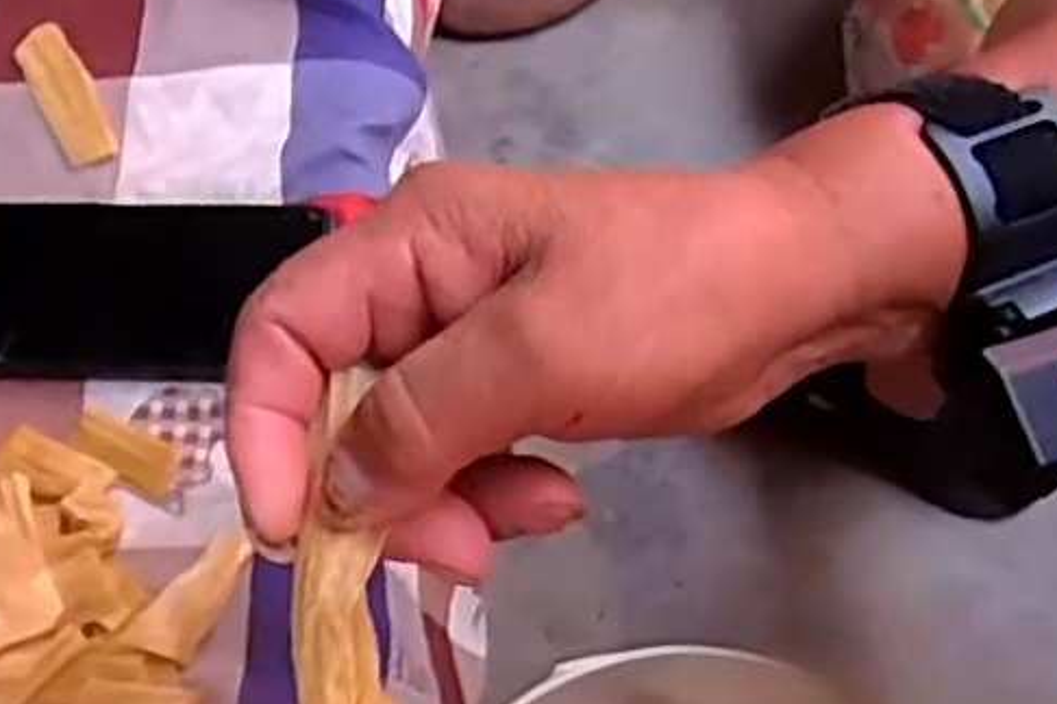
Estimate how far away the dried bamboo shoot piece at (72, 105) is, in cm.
59.9
